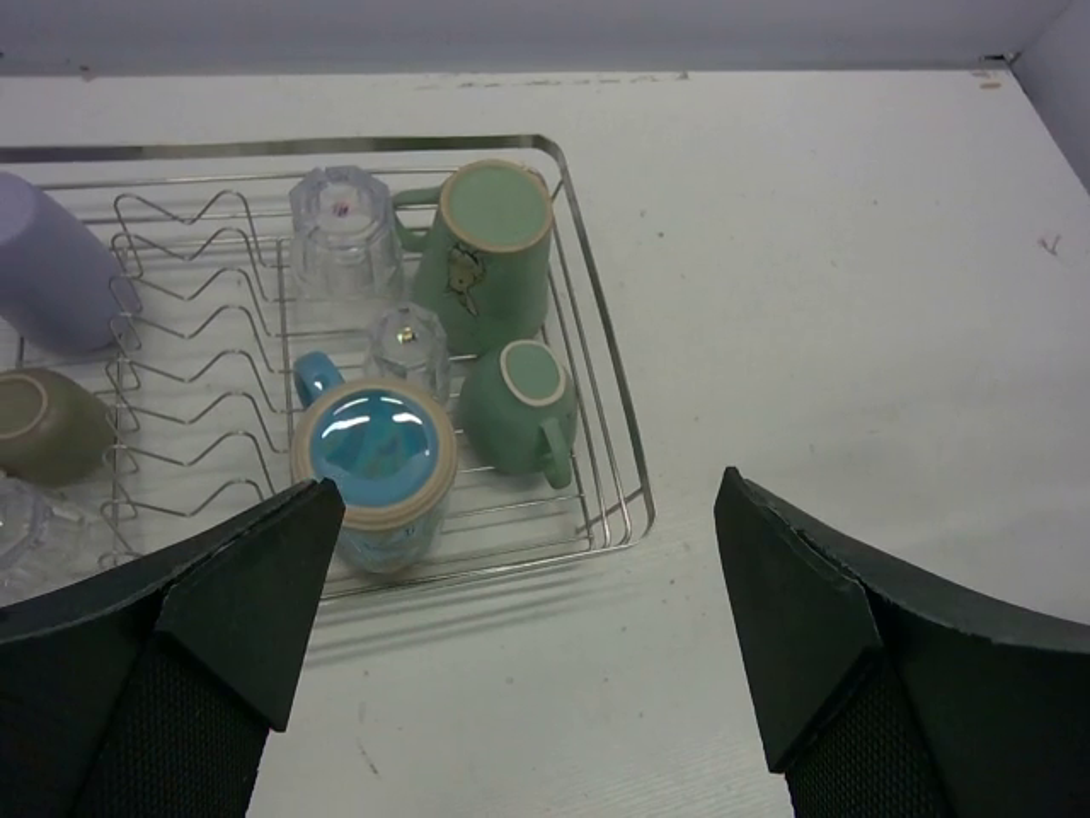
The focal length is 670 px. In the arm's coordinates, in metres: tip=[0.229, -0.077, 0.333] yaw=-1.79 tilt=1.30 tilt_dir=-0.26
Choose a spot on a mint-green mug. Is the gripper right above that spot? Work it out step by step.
Mint-green mug: at (516, 404)
Going straight down, the gripper lands at: (454, 663)
Offset right in the image ≈ 0.025 m
Offset up in the image ≈ 0.149 m
Image right, in the arm's axes = (cos(yaw), sin(yaw)) = (cos(-1.79), sin(-1.79)) = (-0.217, -0.976)
Image up, in the arm's axes = (-sin(yaw), cos(yaw)) = (0.976, -0.217)
Move = offset right · image right + offset up · image up = 0.025 · (-0.217, -0.976) + 0.149 · (0.976, -0.217) = (0.140, -0.057) m
Target = tip + move = (0.229, -0.077) + (0.140, -0.057) = (0.369, -0.134) m
Distance to move = √(0.140² + (-0.057)²) = 0.151 m
Lined up (within 0.02 m)? 0.151 ≥ 0.02, so no
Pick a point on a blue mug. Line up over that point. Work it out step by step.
Blue mug: at (377, 435)
Going straight down, the gripper lands at: (454, 663)
Offset right in the image ≈ -0.053 m
Offset up in the image ≈ 0.098 m
Image right, in the arm's axes = (cos(yaw), sin(yaw)) = (cos(-1.79), sin(-1.79)) = (-0.217, -0.976)
Image up, in the arm's axes = (-sin(yaw), cos(yaw)) = (0.976, -0.217)
Move = offset right · image right + offset up · image up = -0.053 · (-0.217, -0.976) + 0.098 · (0.976, -0.217) = (0.107, 0.030) m
Target = tip + move = (0.229, -0.077) + (0.107, 0.030) = (0.336, -0.047) m
Distance to move = √(0.107² + 0.030²) = 0.111 m
Lined up to begin with (within 0.02 m)? 0.111 ≥ 0.02, so no
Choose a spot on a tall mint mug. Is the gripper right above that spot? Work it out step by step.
Tall mint mug: at (482, 276)
Going straight down, the gripper lands at: (454, 663)
Offset right in the image ≈ -0.002 m
Offset up in the image ≈ 0.224 m
Image right, in the arm's axes = (cos(yaw), sin(yaw)) = (cos(-1.79), sin(-1.79)) = (-0.217, -0.976)
Image up, in the arm's axes = (-sin(yaw), cos(yaw)) = (0.976, -0.217)
Move = offset right · image right + offset up · image up = -0.002 · (-0.217, -0.976) + 0.224 · (0.976, -0.217) = (0.219, -0.047) m
Target = tip + move = (0.229, -0.077) + (0.219, -0.047) = (0.448, -0.124) m
Distance to move = √(0.219² + (-0.047)²) = 0.224 m
Lined up (within 0.02 m)? 0.224 ≥ 0.02, so no
